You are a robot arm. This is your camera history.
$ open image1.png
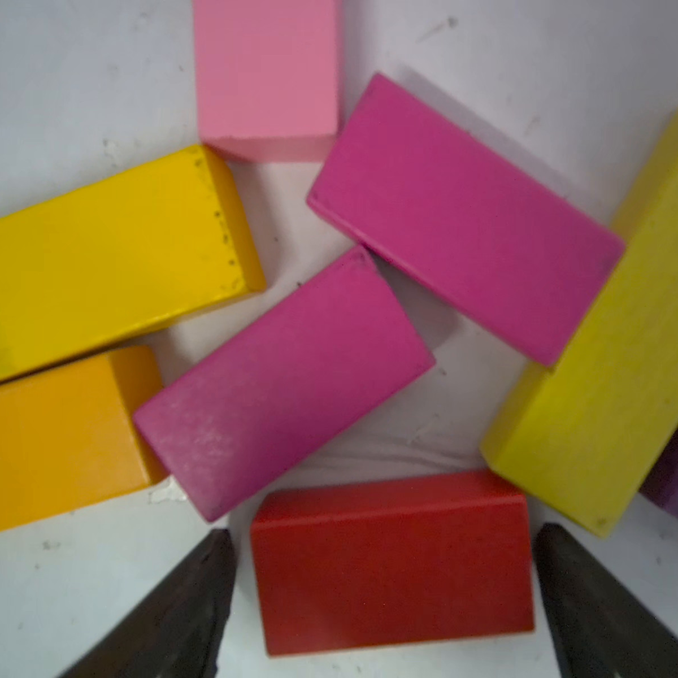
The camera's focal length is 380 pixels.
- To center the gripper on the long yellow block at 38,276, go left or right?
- Left
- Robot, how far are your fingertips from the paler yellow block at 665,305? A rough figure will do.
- 83mm
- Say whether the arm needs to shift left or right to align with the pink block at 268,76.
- Left
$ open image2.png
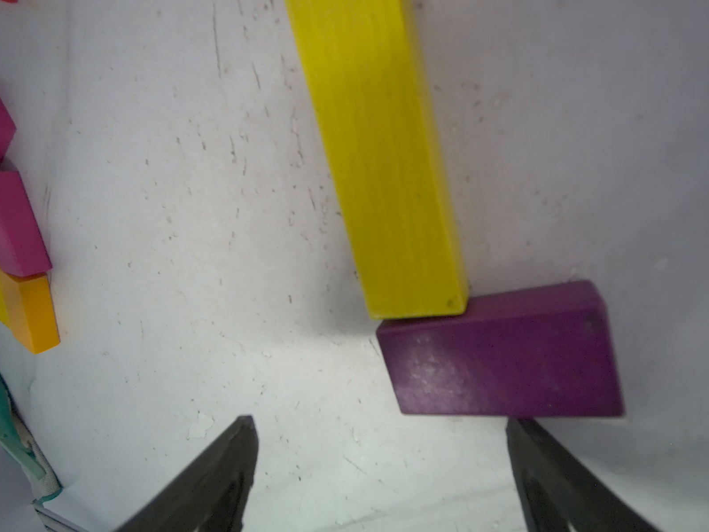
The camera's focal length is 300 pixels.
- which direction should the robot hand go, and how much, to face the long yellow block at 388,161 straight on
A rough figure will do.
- 1mm right, 75mm up
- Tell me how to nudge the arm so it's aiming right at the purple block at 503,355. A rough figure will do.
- 32mm right, 32mm up
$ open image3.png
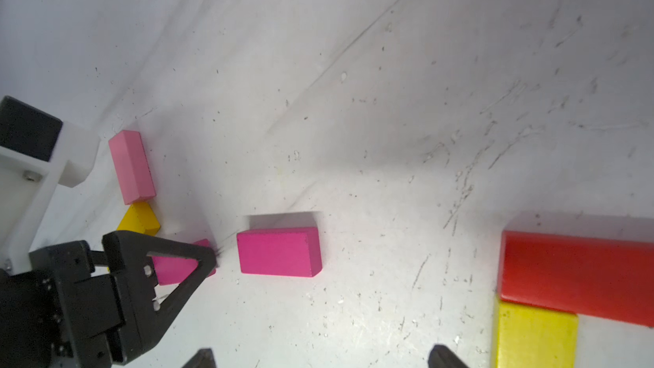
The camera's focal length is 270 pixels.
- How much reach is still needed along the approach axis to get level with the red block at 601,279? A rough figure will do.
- 24mm
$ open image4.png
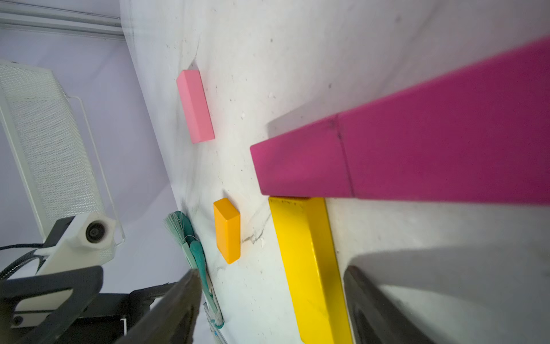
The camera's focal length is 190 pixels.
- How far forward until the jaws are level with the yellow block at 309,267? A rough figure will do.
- 7mm
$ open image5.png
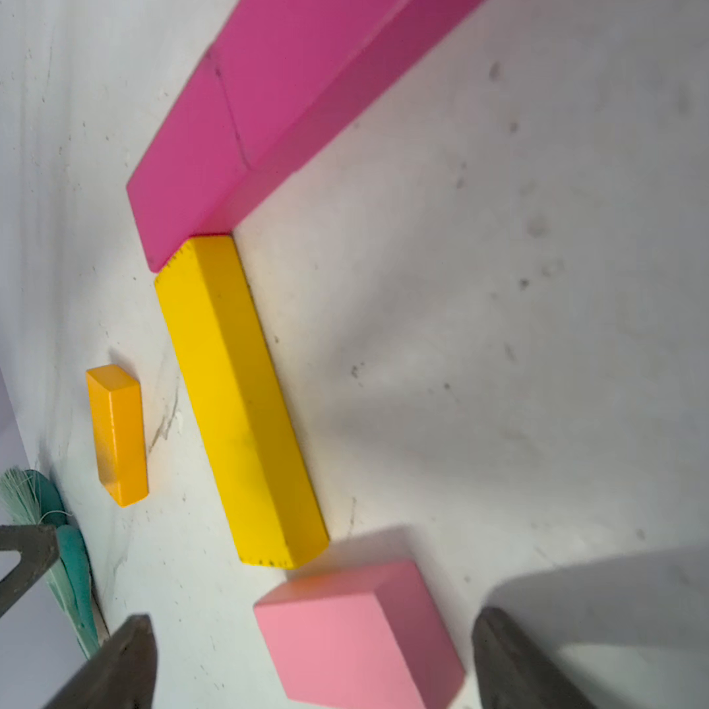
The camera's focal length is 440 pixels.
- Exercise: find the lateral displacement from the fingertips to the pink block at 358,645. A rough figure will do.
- 11mm right
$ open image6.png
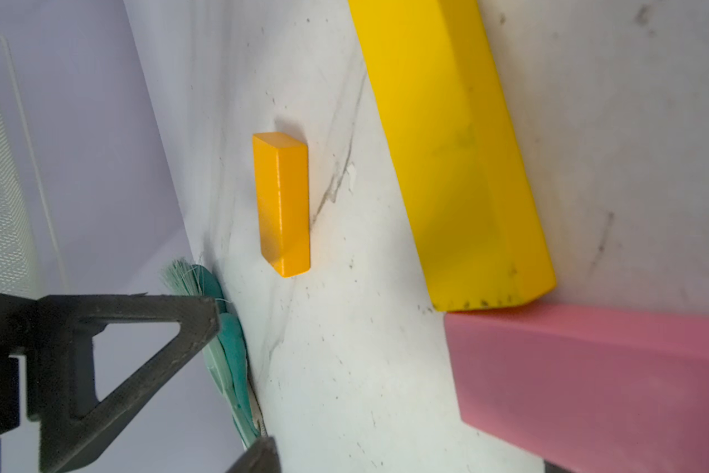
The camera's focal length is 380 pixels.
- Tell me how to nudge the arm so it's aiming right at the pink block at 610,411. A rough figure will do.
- 37mm right, 30mm up
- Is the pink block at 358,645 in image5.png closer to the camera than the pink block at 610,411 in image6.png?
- No
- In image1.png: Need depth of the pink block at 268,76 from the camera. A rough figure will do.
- 76mm
